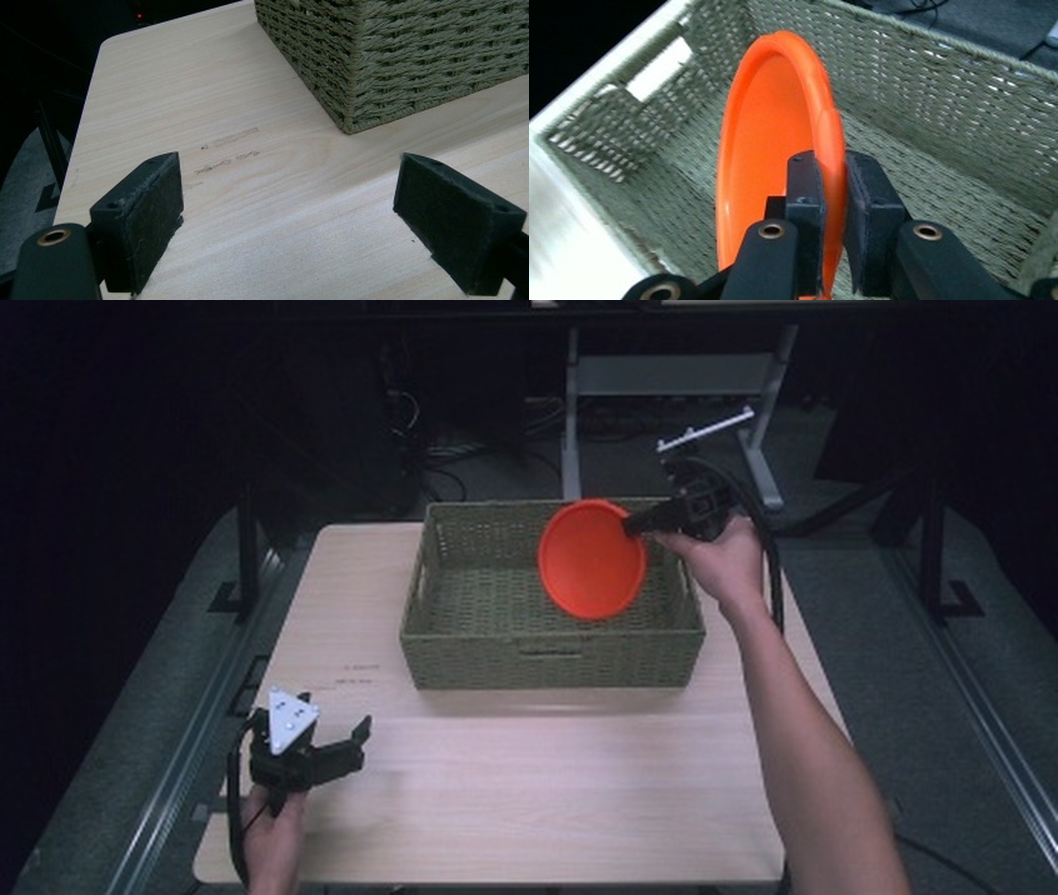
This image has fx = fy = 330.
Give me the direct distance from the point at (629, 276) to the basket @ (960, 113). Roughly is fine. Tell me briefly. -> It comes to 362 mm.
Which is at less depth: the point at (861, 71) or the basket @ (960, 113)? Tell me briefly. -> The basket @ (960, 113) is the nearer one.
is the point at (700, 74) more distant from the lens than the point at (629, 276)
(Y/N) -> Y
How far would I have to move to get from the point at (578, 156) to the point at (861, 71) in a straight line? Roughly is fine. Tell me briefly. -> Straight line: 299 mm.
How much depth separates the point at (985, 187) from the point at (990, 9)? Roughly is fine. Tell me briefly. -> Close to 1011 mm.
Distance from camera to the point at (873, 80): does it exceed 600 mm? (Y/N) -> N
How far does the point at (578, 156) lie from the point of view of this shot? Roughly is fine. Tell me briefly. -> 334 mm.
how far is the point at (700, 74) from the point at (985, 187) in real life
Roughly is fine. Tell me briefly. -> Roughly 326 mm in a straight line.
